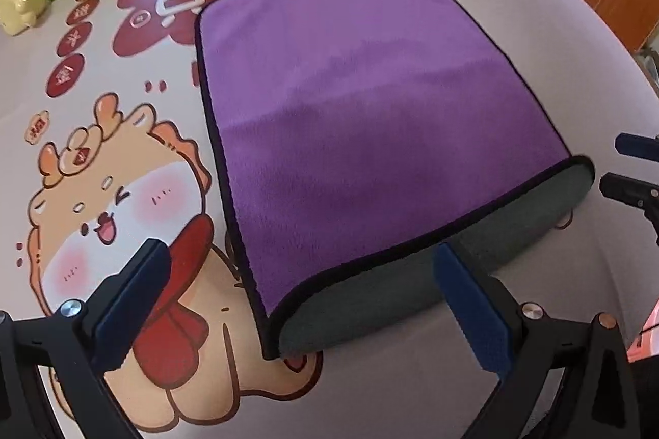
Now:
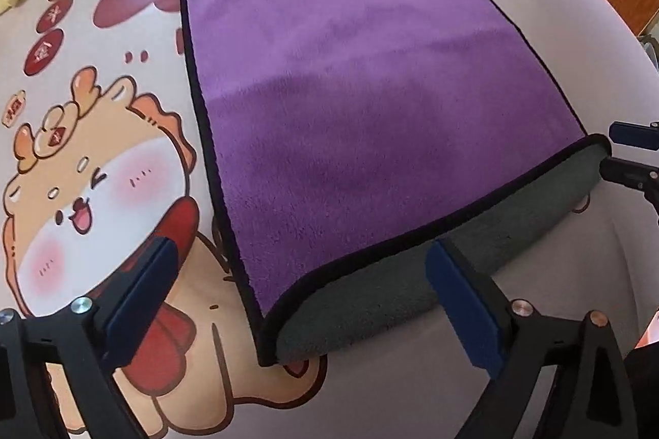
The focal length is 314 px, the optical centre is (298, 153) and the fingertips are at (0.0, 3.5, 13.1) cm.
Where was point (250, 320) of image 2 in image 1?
[256, 321]
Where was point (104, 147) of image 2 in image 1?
[127, 168]
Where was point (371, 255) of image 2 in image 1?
[363, 265]
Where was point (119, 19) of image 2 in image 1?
[137, 48]
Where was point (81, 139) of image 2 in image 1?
[105, 160]
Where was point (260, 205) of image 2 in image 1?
[267, 221]
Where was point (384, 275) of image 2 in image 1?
[374, 282]
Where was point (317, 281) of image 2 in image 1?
[314, 286]
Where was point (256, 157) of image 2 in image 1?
[264, 180]
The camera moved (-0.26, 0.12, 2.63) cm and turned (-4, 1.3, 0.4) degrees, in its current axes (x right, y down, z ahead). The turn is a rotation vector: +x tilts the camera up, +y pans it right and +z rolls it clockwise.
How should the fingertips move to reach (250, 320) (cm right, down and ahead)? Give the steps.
Same point in image 1: (256, 321)
Lens distortion: significant, but it mostly cancels in the depth
Without the rotation = (256, 321) rotated by (4, -1.3, -0.4) degrees = (251, 295)
Shift in y = 295 - 320 = -25 px
Pixels from centre = 295 - 153 = 142 px
Depth = (focal length × move down - pixels from centre × move ahead) / shift = (314 × 0.12 - 142 × 2.63) / (-25) = (37.68 - 373.46) / (-25) = -335.78 / (-25) = 13.4 cm
Right of the camera ≈ -2.3 cm
Down from the camera ≈ 8.0 cm
From the fingertips = (right, down, depth) - fingertips = (-2.3, 8.0, 13.4) - (0.0, 3.5, 13.1) = (-2.3, 4.5, 0.3) cm
Between the fingers? no
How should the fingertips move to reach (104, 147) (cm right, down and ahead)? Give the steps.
Same point in image 1: (127, 168)
Lens distortion: too large to triangulate
Depth by eye ≈ 18.4 cm
Right of the camera ≈ -13.2 cm
Down from the camera ≈ -0.4 cm
From the fingertips = (right, down, depth) - fingertips = (-13.2, -0.4, 18.4) - (0.0, 3.5, 13.1) = (-13.2, -3.9, 5.3) cm
Between the fingers? no
